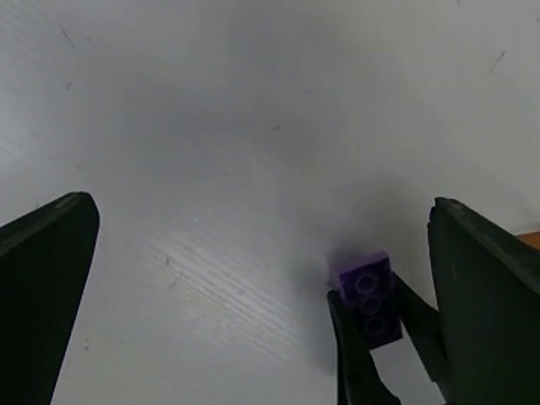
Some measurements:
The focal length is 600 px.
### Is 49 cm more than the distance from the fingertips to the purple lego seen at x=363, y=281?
Yes

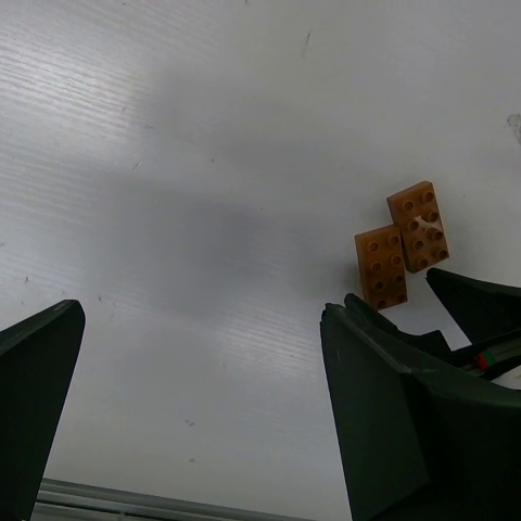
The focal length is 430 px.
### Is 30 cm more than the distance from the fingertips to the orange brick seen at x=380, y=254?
Yes

